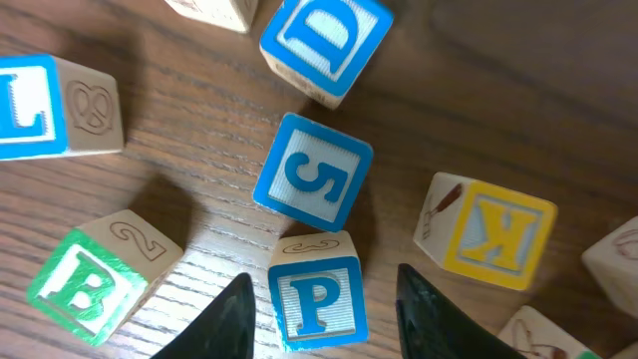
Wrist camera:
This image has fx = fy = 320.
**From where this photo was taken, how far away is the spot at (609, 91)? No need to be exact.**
13 cm.

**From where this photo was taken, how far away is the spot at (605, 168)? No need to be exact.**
13 cm.

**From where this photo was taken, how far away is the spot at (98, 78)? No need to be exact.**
12 cm.

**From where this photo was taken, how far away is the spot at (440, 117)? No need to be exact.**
13 cm.

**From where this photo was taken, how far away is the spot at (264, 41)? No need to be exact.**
10 cm.

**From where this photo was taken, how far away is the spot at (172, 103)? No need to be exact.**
13 cm.

